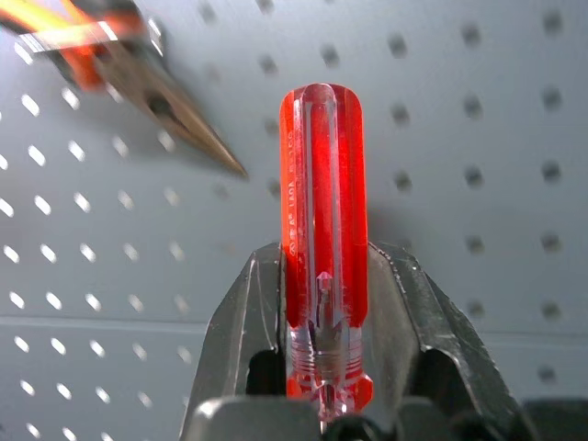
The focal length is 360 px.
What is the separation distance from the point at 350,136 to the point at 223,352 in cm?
6.0

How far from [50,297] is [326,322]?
0.15 meters

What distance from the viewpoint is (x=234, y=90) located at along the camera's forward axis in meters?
0.14

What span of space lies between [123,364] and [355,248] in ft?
0.45

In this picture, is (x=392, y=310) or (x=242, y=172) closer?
(x=392, y=310)

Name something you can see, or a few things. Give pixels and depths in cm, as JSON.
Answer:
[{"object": "screwdriver", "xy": [322, 240], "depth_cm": 9.1}]

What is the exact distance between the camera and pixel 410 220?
134mm

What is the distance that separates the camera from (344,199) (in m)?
0.09

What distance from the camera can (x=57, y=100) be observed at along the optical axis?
15.8cm

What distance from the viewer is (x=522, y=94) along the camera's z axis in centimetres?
12.1

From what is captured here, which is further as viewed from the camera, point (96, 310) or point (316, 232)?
point (96, 310)

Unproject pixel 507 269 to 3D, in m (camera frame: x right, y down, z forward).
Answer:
(0.076, 0.017, 0.129)

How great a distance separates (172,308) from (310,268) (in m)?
0.09

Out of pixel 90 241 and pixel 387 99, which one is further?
pixel 90 241

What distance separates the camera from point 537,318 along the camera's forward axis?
0.426 ft

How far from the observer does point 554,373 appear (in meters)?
0.13

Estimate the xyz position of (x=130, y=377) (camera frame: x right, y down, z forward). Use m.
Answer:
(-0.077, 0.072, 0.169)

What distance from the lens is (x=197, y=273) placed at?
15.5 centimetres
